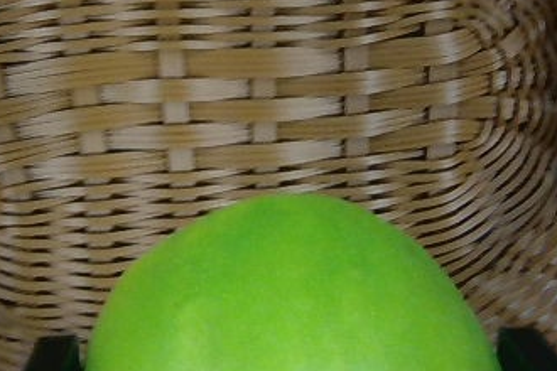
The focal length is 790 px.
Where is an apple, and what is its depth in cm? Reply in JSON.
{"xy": [287, 341], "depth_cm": 13.7}
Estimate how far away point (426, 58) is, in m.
0.295
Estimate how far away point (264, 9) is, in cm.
28.2
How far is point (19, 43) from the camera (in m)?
0.272
